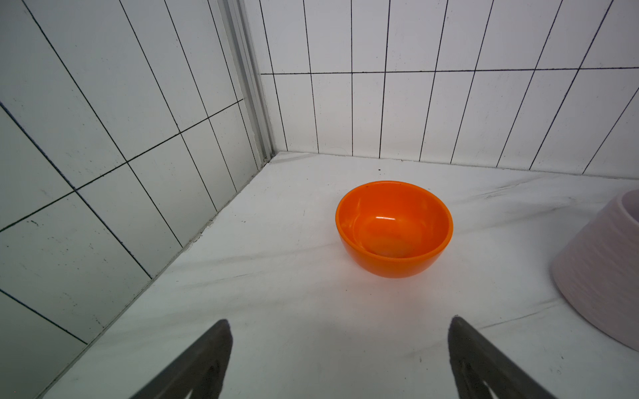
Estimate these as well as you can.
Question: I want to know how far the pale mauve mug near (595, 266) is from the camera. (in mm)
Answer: I'd estimate 178mm.

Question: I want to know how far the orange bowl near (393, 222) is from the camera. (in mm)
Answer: I'd estimate 266mm.

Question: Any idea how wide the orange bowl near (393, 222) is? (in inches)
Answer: Looks like 4in.

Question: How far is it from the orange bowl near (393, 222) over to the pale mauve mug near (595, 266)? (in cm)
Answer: I'd say 16cm.

